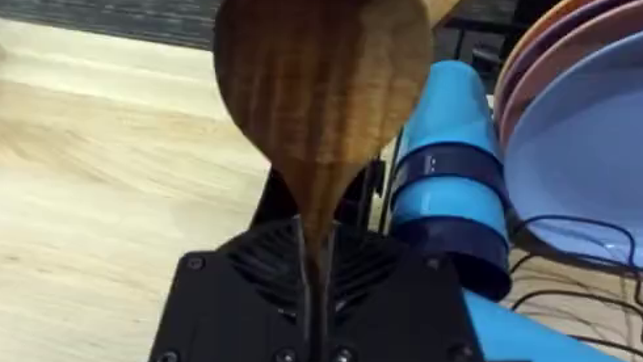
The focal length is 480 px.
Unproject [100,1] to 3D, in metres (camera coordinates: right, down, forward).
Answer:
(-1.006, -0.816, 2.167)

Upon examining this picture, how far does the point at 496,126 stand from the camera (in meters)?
0.333

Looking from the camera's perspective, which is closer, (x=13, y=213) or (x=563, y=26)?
(x=563, y=26)

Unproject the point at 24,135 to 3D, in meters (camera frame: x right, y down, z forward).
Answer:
(-0.282, -0.043, 0.449)

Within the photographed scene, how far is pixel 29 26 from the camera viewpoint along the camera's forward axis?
0.546 metres

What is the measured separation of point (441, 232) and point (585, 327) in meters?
0.151

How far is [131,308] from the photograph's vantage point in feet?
1.147

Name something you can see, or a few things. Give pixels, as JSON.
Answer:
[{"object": "spoon", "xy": [323, 67]}]

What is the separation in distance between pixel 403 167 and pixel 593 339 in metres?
0.176

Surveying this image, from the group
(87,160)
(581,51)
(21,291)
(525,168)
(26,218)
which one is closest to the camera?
(581,51)

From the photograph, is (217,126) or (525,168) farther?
(217,126)

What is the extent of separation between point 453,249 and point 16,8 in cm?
252.3

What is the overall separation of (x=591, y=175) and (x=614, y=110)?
49mm

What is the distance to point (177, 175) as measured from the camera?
419mm

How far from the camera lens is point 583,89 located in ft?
0.946

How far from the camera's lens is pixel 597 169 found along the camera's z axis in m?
0.322

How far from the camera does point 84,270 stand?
368mm

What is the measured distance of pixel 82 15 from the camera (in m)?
2.109
